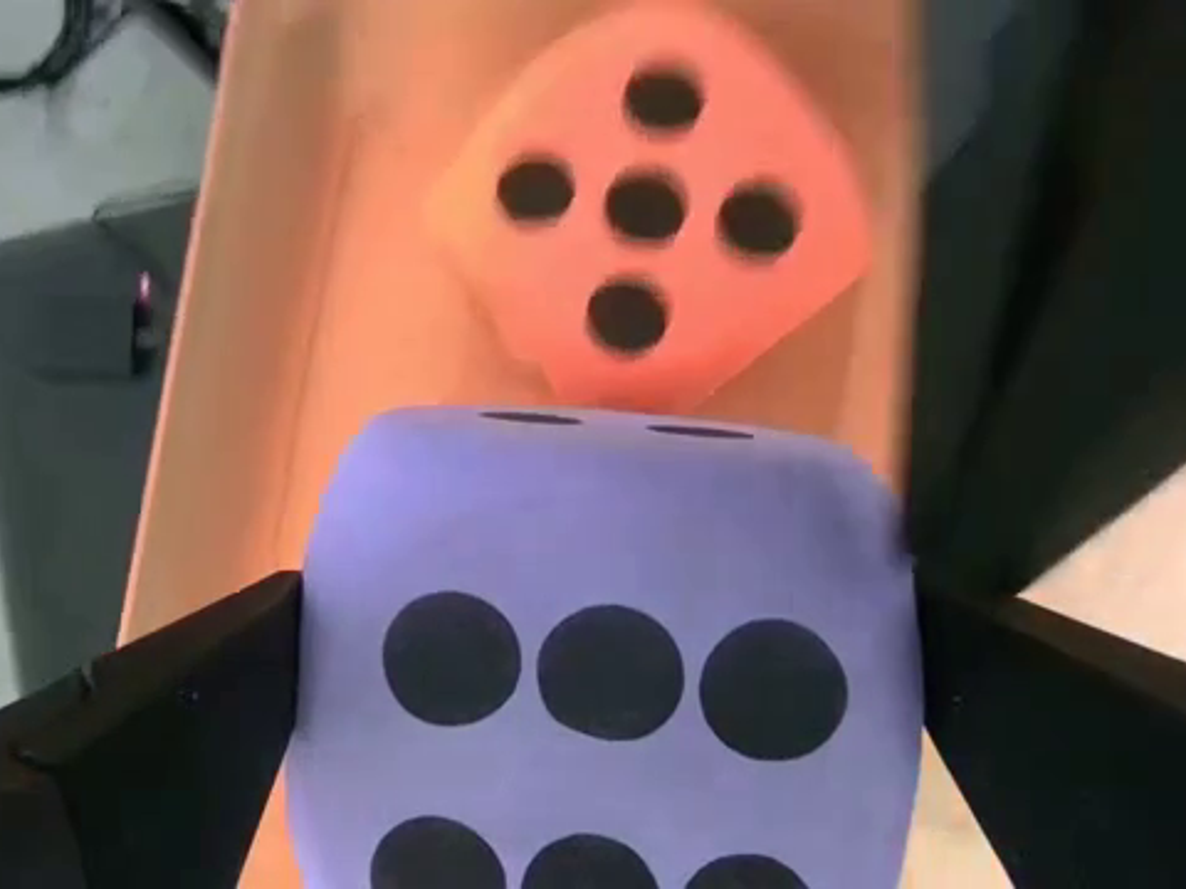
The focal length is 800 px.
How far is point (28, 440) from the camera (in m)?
0.639
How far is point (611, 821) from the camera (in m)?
0.086
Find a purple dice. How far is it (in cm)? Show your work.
Pixel: (611, 690)
Edges: (302, 648), (917, 648)
Size in pixels = 917 - 302 = 615 px
Actual size ≈ 6.9 cm
Depth = focal length × actual size / size in pixels = 800 × 6.9 / 615 = 9.0 cm
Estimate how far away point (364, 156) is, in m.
0.243
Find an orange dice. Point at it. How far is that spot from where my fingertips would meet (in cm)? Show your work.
Where the fingertips would meet: at (597, 592), depth ≈ 11.0 cm
Orange dice: at (651, 213), depth ≈ 16.1 cm
Ahead = object depth - fingertip depth = 16.1 - 11.0 = 5.1 cm
Right of the fingertips ≈ 1.6 cm
Down from the fingertips ≈ -6.7 cm
Straight-line distance = √(ahead² + right² + down²) = √(5.1² + 1.6² + (-6.7)²) = 8.6 cm
